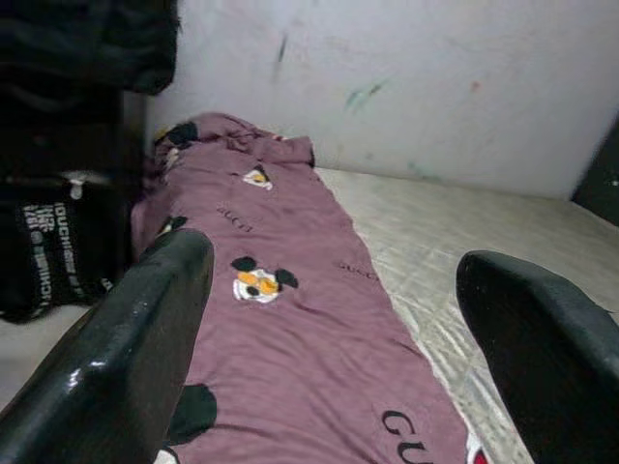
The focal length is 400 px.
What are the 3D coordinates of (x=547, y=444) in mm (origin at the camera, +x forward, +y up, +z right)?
(69, -38, 41)

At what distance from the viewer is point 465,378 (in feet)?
2.257

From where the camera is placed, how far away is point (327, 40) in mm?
1311

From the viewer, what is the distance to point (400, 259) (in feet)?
3.316

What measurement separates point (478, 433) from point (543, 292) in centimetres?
63.3

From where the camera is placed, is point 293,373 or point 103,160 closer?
point 293,373

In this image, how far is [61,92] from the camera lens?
32.95 inches

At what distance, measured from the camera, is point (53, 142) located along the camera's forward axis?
0.922 m

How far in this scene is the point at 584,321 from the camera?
0.065 meters

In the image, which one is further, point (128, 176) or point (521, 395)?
point (128, 176)

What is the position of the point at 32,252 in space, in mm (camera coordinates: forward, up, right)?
(1008, -59, -724)

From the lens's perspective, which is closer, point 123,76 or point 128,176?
point 123,76

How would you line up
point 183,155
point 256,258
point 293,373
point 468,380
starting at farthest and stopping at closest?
point 183,155
point 256,258
point 468,380
point 293,373

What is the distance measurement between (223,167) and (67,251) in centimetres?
48.0

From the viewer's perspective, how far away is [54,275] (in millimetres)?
1049

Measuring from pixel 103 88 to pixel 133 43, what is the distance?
0.130 m

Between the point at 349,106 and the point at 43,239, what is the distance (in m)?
1.052

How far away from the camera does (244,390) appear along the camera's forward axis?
1.764 feet

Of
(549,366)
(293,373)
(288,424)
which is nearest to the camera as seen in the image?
(549,366)

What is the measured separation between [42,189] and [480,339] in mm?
1143

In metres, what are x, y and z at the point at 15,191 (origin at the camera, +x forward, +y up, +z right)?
(0.960, 0.094, -0.730)

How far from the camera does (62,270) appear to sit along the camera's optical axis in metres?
1.060

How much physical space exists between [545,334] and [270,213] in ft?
3.110
